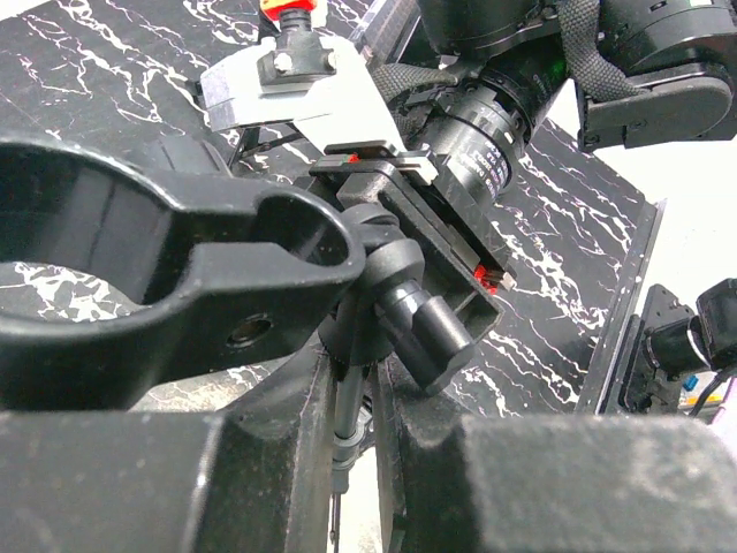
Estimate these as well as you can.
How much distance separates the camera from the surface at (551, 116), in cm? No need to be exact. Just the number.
68
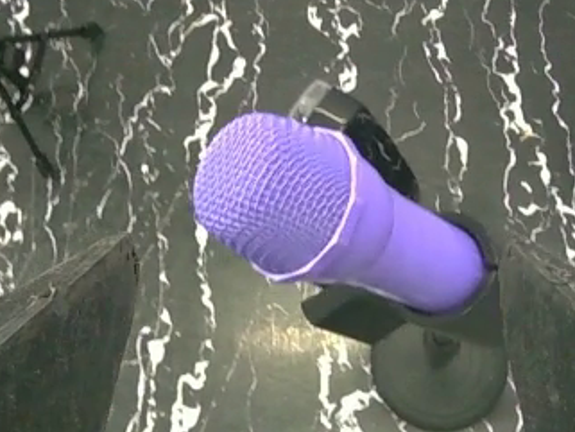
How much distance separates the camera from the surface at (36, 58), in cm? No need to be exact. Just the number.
69
